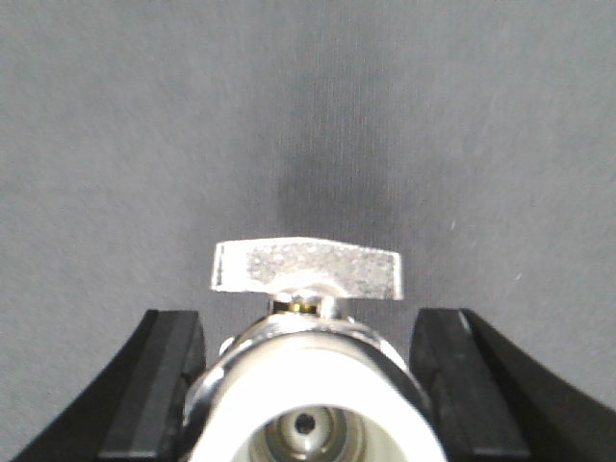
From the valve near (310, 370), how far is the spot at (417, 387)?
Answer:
I get 24 mm.
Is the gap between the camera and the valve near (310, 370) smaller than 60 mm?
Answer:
no
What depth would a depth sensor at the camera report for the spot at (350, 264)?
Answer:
126 mm, roughly.
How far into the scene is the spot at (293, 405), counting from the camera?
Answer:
Maybe 85 mm.
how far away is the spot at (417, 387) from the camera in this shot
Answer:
96 mm or so.
